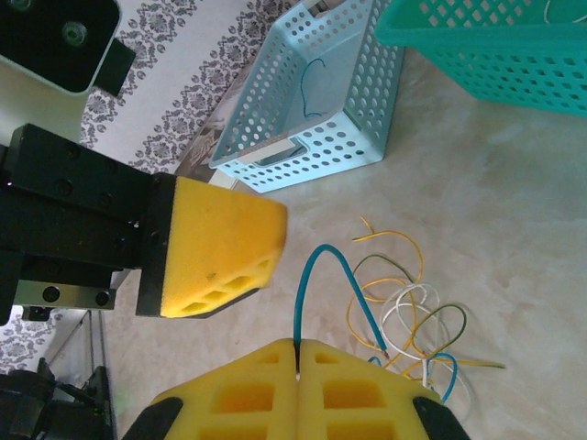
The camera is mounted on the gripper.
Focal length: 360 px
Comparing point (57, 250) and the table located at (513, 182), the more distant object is the table located at (513, 182).
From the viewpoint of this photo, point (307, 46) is 0.57 m away.
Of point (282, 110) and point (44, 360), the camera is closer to point (282, 110).
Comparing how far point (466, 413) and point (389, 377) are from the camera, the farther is point (466, 413).
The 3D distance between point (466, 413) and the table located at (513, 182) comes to 0.16 m.
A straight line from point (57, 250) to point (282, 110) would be 0.46 m long.
